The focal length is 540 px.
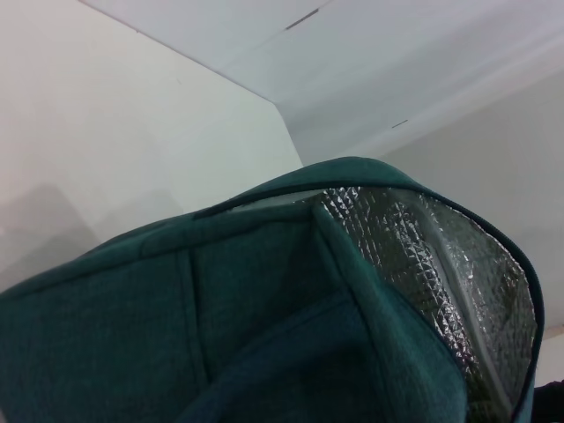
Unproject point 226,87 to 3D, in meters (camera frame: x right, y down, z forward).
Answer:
(-0.064, -0.160, 0.680)

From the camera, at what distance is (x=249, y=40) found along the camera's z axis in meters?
0.615

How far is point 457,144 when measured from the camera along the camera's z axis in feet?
4.621

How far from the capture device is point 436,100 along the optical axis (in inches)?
46.10

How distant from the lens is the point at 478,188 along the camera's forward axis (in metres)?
1.397

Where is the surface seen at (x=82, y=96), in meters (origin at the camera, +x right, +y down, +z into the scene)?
(-0.143, -0.087, 0.398)

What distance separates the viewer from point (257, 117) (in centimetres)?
74.9

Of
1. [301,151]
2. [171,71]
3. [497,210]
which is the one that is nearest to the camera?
[171,71]

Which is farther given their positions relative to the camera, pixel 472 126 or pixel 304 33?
pixel 472 126

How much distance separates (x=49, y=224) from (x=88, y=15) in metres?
0.217

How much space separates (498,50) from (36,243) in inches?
36.77

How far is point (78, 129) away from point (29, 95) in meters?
0.041

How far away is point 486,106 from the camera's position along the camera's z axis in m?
1.378

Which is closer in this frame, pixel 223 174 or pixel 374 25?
pixel 223 174

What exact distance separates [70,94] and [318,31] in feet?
1.179

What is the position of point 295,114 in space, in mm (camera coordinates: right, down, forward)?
(33, -172, 921)

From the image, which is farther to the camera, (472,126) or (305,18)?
(472,126)

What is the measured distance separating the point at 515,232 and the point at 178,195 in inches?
45.01

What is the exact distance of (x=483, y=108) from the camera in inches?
54.40

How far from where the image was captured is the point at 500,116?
1.370 metres

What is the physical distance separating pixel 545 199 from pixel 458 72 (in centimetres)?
50.5

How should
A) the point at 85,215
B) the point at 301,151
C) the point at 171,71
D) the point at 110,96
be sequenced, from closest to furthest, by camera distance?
the point at 85,215, the point at 110,96, the point at 171,71, the point at 301,151

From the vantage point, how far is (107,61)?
45.0cm
